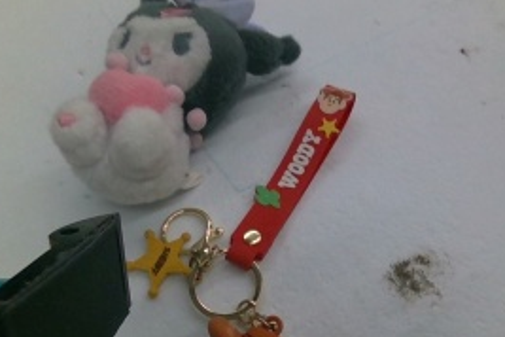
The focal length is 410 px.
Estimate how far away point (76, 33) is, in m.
0.259
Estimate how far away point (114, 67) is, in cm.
17.3
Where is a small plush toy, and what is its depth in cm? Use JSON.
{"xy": [156, 95], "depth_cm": 16.4}
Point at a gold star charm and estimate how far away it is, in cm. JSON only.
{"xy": [159, 258], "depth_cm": 17.7}
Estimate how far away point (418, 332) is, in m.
0.166
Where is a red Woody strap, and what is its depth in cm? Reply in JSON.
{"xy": [292, 175], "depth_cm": 19.7}
